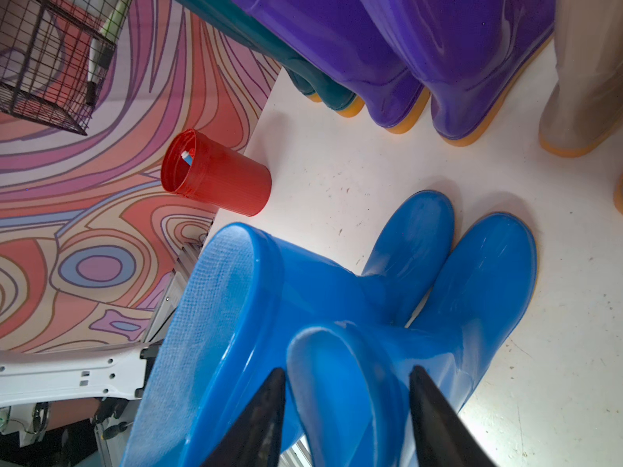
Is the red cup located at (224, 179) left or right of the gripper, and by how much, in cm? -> Something like 21.4 cm left.
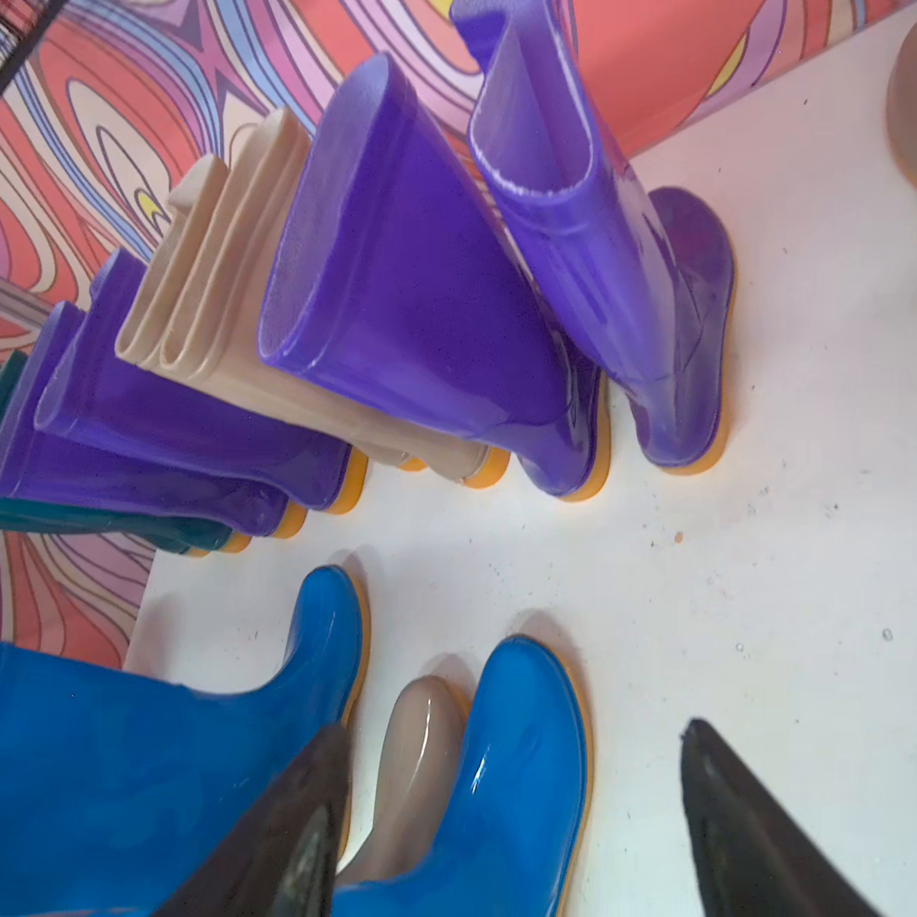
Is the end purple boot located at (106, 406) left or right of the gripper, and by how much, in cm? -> Something like 30.9 cm left.
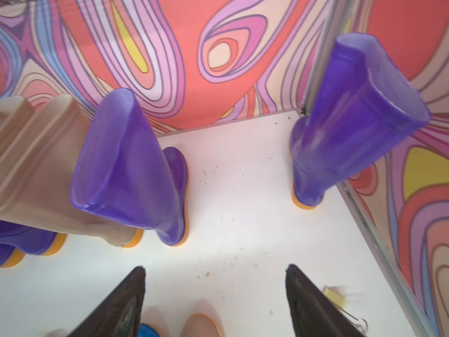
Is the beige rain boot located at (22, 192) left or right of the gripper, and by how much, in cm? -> Something like 22.5 cm left.
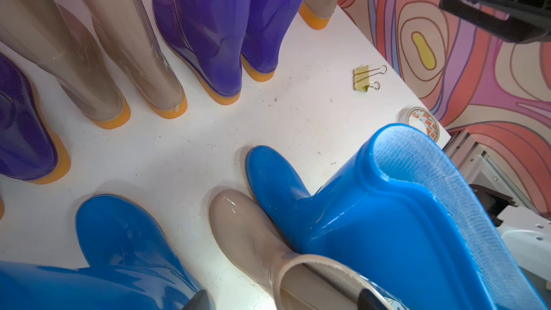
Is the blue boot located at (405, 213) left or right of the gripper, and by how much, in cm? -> Something like 8.3 cm right.
